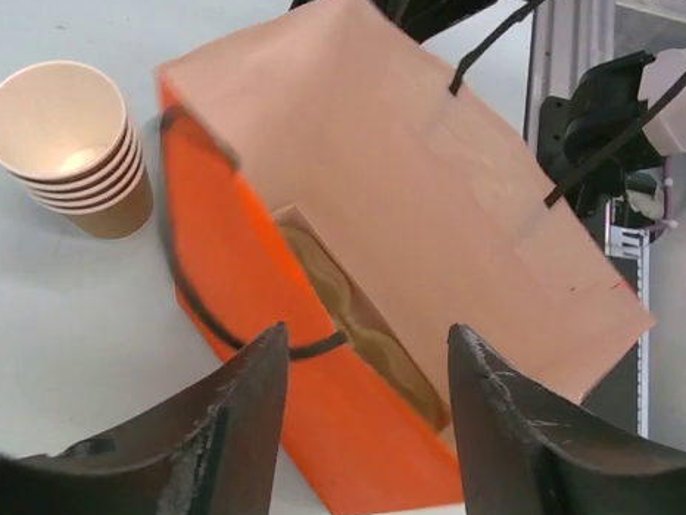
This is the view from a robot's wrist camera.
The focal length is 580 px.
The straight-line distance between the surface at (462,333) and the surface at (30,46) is 57.9cm.
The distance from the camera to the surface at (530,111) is 58.6cm.
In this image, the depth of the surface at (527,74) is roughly 60.5cm.
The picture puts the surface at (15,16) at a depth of 56.8cm.
